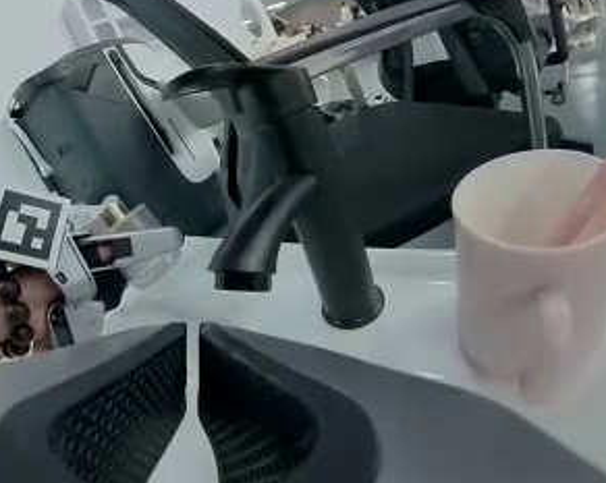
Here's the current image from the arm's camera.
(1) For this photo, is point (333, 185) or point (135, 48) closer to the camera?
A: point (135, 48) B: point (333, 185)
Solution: B
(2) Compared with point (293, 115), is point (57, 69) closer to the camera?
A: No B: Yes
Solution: A
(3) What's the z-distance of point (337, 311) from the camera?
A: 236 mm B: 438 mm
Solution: A
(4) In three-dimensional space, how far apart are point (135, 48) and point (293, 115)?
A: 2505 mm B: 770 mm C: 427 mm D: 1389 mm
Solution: D
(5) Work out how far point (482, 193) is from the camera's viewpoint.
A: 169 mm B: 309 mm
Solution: A
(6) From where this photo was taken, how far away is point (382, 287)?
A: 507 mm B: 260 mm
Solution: B
